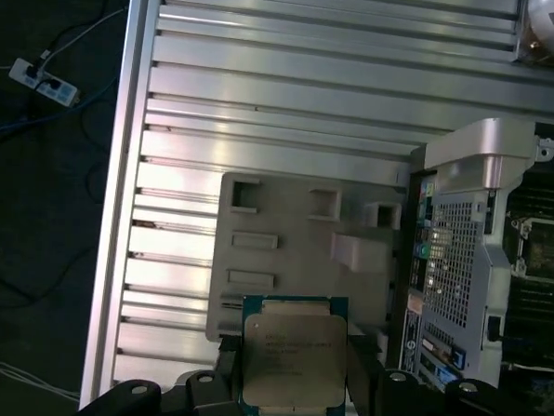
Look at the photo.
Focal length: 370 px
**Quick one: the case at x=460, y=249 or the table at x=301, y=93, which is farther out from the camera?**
table

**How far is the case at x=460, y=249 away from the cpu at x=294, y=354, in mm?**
248

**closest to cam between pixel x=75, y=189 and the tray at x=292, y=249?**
tray at x=292, y=249

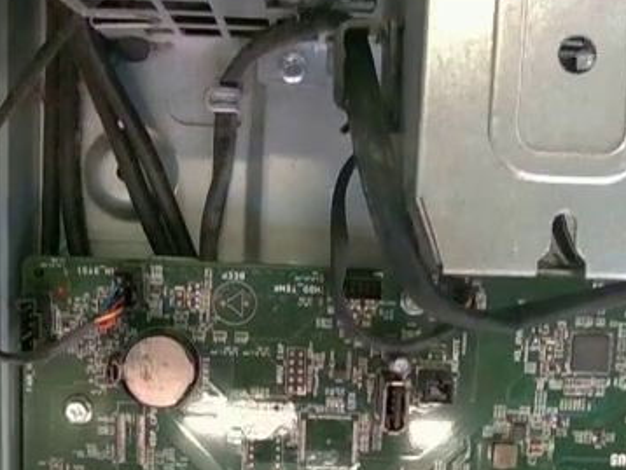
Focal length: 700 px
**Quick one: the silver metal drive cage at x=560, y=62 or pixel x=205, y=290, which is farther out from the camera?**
pixel x=205, y=290

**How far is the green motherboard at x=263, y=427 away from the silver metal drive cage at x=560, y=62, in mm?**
133

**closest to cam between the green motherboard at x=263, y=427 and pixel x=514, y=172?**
pixel x=514, y=172

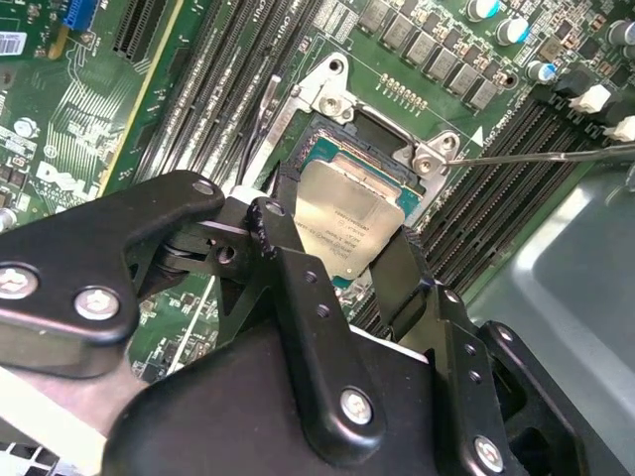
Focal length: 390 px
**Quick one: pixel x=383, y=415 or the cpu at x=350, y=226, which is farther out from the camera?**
cpu at x=350, y=226

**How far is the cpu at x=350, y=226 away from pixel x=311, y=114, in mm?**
48

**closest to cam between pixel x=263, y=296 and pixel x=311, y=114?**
pixel x=263, y=296

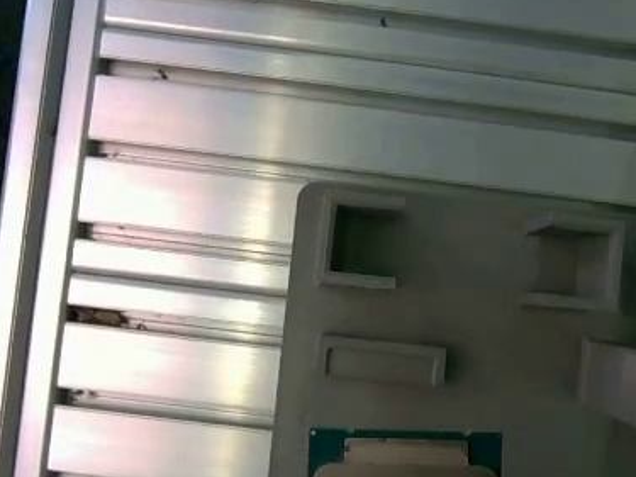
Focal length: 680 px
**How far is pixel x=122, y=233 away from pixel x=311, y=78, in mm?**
117

